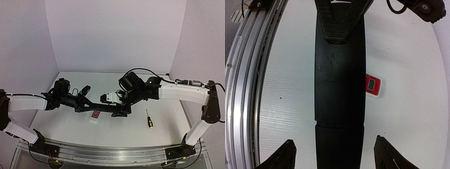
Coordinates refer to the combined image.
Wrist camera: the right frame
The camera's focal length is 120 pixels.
- My fingers vs the white remote at <372, 85>: how far apart, left to right?
- 95mm right
- whats the distance gripper tips -> the remote control at <339, 88>
- 51mm
- how far in front of the tool tip is the white remote at <372, 85>, along the approach
- 192mm
